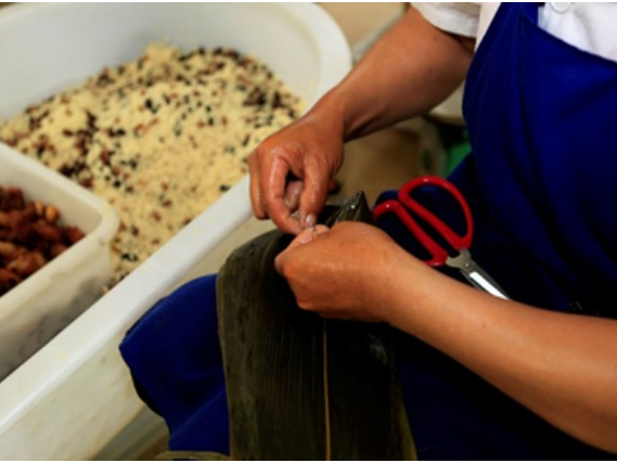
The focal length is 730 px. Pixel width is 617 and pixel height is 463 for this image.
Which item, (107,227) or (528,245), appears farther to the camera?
(107,227)

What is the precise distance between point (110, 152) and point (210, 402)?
0.80 metres

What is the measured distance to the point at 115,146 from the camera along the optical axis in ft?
4.89

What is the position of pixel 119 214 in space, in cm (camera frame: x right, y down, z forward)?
(-36, -3, 139)

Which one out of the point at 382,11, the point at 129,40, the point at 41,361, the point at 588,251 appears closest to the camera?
the point at 588,251

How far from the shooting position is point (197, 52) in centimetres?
168

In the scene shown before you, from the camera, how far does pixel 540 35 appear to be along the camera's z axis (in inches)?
28.8

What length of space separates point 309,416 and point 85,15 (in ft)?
3.64

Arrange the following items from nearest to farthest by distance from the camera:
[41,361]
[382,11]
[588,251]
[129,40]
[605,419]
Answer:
[605,419]
[588,251]
[41,361]
[129,40]
[382,11]

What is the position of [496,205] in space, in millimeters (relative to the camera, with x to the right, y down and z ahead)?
(212, -29, 820)

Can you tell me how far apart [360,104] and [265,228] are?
0.88 feet

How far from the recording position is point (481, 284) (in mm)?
803

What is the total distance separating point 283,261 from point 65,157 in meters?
0.82

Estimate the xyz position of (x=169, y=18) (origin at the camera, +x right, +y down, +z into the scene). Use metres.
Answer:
(-0.31, -0.48, 1.64)

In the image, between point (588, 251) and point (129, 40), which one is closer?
point (588, 251)

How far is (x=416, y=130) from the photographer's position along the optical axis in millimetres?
1946

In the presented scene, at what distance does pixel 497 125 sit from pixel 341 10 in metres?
1.43

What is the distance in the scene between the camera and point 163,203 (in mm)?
1407

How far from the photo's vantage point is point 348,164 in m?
1.54

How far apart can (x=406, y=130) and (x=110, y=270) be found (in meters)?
1.03

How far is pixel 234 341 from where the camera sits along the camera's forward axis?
2.69 ft

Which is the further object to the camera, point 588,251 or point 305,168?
point 305,168

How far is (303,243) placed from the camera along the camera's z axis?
0.83 metres
